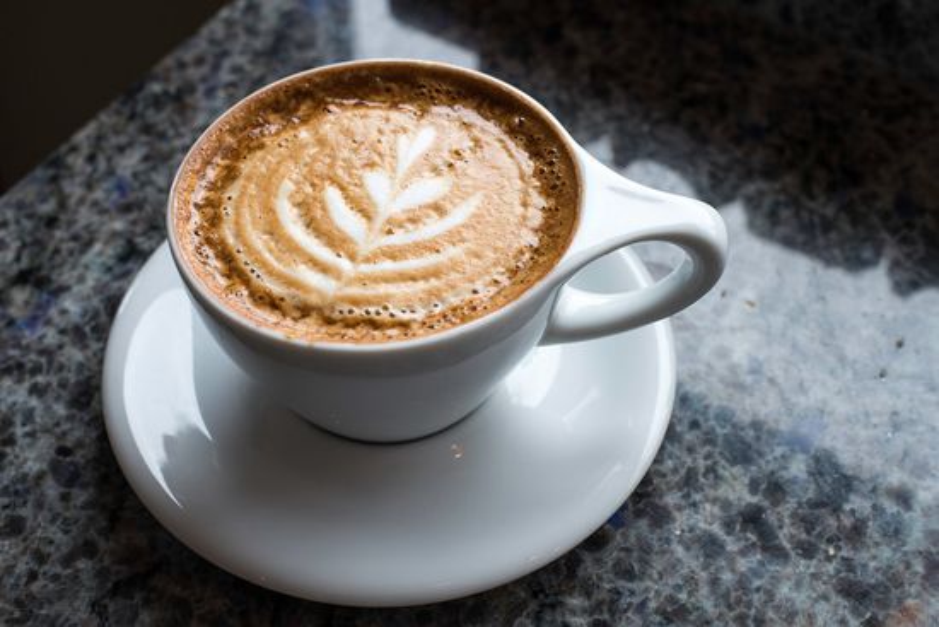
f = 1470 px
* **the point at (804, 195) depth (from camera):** 45.7 cm
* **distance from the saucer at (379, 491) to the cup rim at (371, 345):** 5.1 cm
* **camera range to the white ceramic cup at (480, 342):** 33.4 cm
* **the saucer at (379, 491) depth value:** 36.1 cm
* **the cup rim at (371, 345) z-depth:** 32.6 cm
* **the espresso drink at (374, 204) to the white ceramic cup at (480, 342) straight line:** 5.5 cm
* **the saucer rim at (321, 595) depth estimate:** 34.1 cm
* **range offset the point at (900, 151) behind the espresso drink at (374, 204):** 10.1 cm
